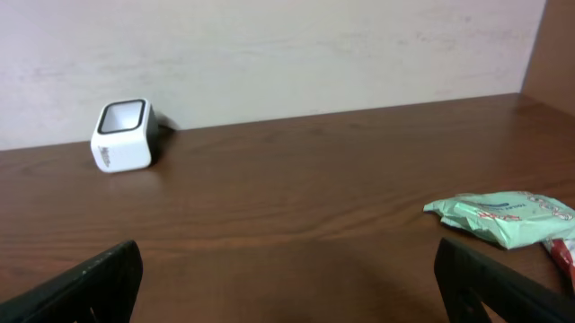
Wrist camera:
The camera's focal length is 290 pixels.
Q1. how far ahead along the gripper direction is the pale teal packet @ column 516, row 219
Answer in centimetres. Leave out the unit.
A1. 15.9

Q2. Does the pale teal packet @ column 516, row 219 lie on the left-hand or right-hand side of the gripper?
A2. right

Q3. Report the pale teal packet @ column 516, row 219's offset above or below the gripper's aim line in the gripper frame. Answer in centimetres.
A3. 9.6 down

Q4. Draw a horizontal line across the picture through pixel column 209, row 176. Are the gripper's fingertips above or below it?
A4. below

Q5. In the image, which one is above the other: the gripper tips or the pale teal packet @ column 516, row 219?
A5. the pale teal packet @ column 516, row 219

